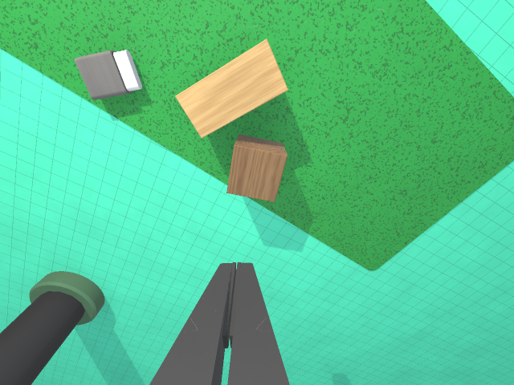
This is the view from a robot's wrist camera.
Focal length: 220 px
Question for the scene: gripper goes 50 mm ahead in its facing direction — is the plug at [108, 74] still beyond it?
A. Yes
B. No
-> A. Yes
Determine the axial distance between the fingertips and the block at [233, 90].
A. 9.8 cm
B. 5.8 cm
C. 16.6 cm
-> A. 9.8 cm
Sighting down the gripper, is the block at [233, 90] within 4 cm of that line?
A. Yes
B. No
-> B. No
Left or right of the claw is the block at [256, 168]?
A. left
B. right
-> B. right
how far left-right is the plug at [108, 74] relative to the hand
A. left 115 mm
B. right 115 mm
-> A. left 115 mm
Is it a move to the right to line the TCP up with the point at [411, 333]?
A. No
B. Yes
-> B. Yes
